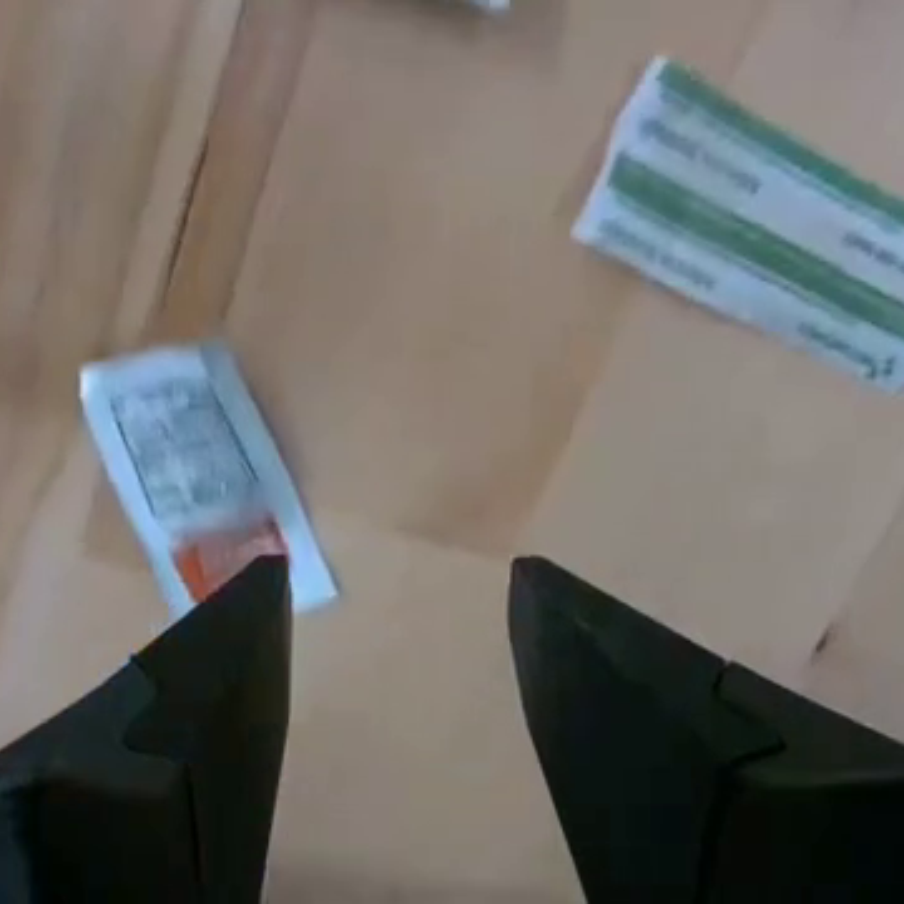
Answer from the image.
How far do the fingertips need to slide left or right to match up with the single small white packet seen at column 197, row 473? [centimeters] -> left: 3.7 centimeters
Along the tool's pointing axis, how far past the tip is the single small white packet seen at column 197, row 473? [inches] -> roughly 2.0 inches
